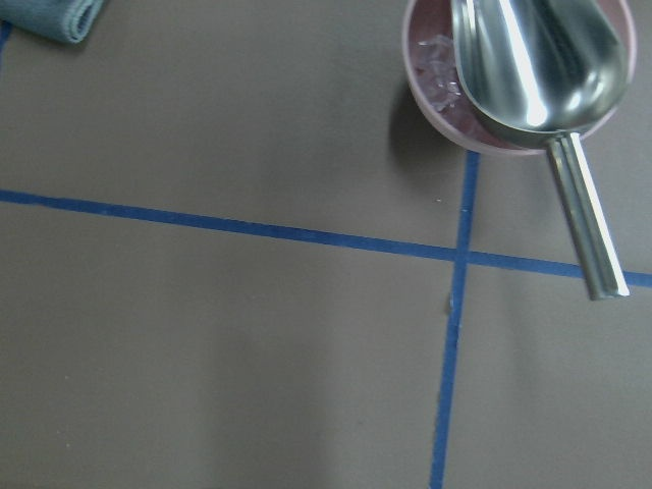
### Camera-to-point (253,118) range?
38.1cm

### I want to know how far point (153,214) is from the camera.
38.0cm

### From where this photo was taken, how far away is point (545,342)?
35.9cm

### What distance separates point (612,241) from point (545,342)?
9.4cm

### So how far away from us is point (378,433) in this picture?
36.0cm

### What depth would a depth sensor at the camera report for point (108,423)?
37.1cm

### How far apart are point (108,423) and point (387,290) in real space, point to point?
24.3cm

